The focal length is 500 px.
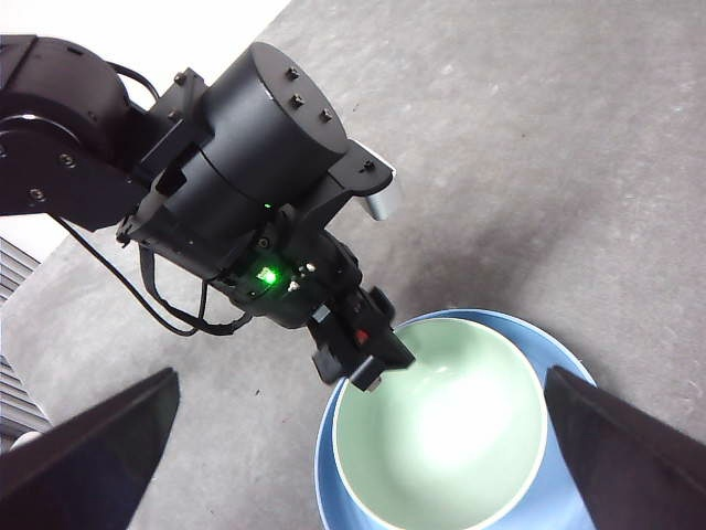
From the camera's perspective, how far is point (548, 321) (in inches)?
14.80

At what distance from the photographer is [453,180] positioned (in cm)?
49.9

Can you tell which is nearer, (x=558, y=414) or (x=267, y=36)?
(x=558, y=414)

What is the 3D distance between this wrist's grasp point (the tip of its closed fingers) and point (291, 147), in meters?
0.119

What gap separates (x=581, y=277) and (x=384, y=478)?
0.210 meters

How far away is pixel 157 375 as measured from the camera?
0.115 meters

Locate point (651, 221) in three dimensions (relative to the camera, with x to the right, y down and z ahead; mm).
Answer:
(225, -33, 388)

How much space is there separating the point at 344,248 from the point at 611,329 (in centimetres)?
20.5

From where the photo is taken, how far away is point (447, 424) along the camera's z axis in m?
0.357

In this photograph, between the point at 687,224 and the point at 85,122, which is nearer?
the point at 85,122

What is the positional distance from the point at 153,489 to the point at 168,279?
24.5 cm

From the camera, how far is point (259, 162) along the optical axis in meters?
0.210

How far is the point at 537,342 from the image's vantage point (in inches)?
13.67

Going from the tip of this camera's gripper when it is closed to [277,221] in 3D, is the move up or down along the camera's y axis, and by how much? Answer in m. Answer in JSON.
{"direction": "up", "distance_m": 0.051}

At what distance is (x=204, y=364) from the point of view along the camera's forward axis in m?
0.494

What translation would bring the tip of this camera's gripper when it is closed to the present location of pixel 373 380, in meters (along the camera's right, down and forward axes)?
(0.006, 0.036, 0.158)

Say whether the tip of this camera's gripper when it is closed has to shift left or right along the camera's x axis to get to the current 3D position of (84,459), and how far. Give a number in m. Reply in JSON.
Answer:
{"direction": "left", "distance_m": 0.049}

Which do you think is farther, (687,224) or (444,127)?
(444,127)

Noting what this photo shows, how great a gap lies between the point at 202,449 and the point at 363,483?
18.7cm

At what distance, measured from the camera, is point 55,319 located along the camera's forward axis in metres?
0.643

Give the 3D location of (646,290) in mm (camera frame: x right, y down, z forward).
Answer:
(205, 20, 359)

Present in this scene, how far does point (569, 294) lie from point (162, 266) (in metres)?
0.468

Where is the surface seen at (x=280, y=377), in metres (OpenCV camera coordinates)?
(-0.073, 0.102, 0.447)

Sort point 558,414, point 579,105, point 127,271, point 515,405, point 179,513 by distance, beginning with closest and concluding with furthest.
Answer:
point 558,414, point 515,405, point 179,513, point 579,105, point 127,271

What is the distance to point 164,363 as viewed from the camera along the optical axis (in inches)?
20.39

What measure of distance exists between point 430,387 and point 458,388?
0.068 ft

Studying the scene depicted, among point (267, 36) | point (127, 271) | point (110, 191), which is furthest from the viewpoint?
point (267, 36)
